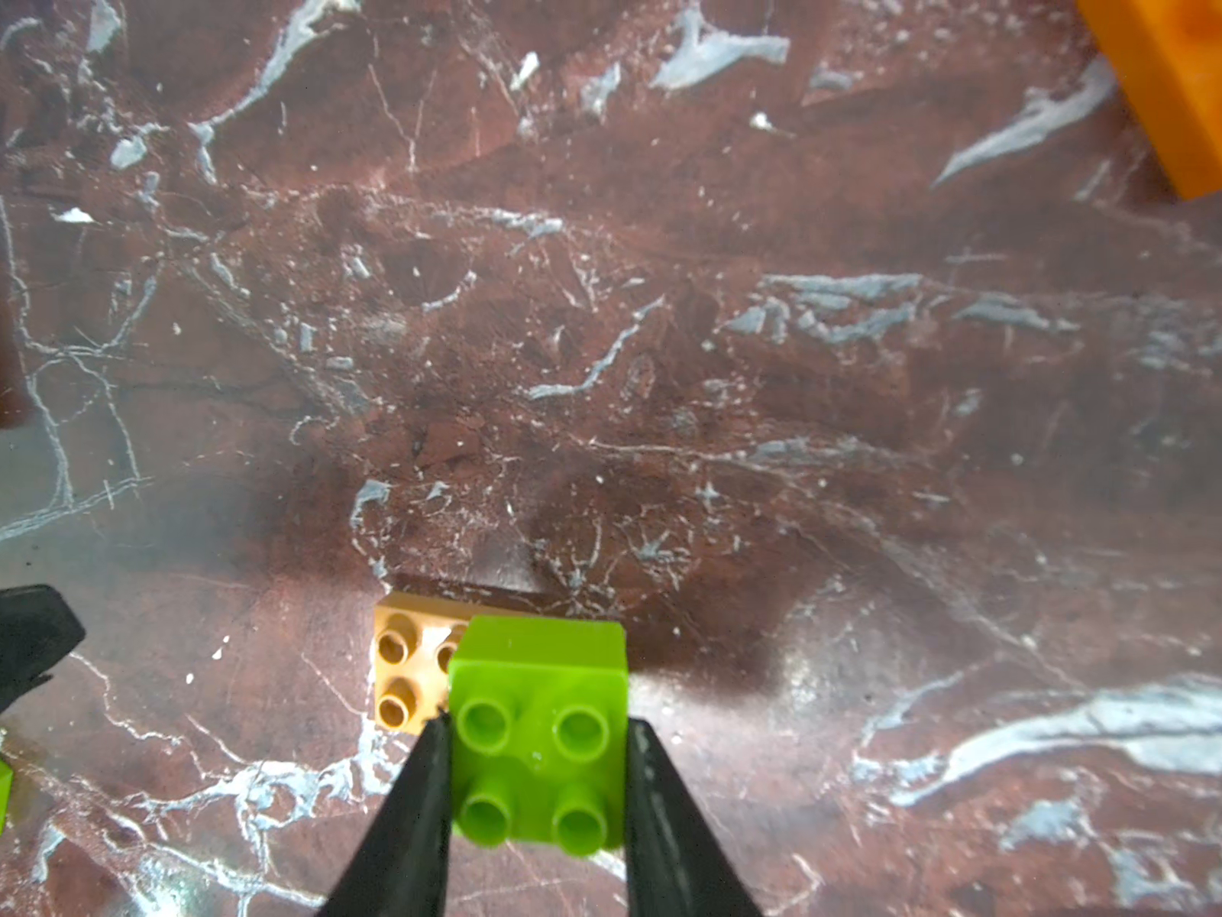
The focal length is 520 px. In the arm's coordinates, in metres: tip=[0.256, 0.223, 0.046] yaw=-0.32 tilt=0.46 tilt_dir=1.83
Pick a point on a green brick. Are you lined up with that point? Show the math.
Green brick: pixel (540, 665)
Spot straight below the gripper: (537, 744)
Gap right in the image: about 0.002 m
Gap up in the image: about 0.016 m
Image right, in the arm's axes = (cos(yaw), sin(yaw)) = (cos(-0.32), sin(-0.32)) = (0.949, -0.315)
Image up, in the arm's axes = (-sin(yaw), cos(yaw)) = (0.315, 0.949)
Move = gap right * image right + gap up * image up = 0.002 * (0.949, -0.315) + 0.016 * (0.315, 0.949) = (0.007, 0.015) m
Goal = tip + move = (0.256, 0.223) + (0.007, 0.015) = (0.263, 0.238) m
Length of the move = sqrt(0.007^2 + 0.015^2) = 0.017 m
Lined up (within 0.02 m)? 0.017 < 0.02, so yes
